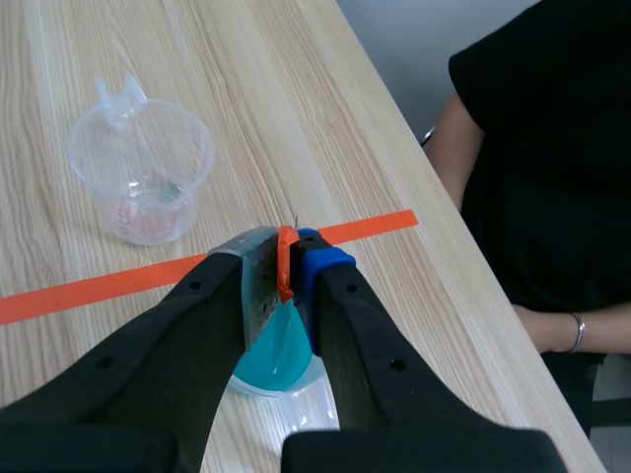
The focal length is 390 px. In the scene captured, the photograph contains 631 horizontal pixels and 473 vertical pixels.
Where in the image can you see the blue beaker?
(281,360)

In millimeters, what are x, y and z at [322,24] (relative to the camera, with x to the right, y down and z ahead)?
(2, -300, 546)

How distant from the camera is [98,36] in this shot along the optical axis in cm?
40.6

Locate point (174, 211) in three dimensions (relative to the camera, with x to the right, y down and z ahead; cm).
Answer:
(-10.2, -1.6, 26.7)

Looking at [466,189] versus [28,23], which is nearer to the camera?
[28,23]

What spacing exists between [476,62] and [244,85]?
35.4 centimetres

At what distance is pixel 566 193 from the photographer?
0.513 m

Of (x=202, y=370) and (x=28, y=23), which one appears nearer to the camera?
(x=202, y=370)

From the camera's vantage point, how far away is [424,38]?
2.547ft

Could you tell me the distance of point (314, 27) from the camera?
0.535 metres

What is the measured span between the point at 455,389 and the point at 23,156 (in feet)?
1.410

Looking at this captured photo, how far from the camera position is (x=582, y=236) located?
513mm

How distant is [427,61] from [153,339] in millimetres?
875

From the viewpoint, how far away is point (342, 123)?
1.525 feet

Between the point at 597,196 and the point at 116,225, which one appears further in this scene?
the point at 597,196

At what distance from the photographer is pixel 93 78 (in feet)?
1.246

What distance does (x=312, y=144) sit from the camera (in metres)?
0.433

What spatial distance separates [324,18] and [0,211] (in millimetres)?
466
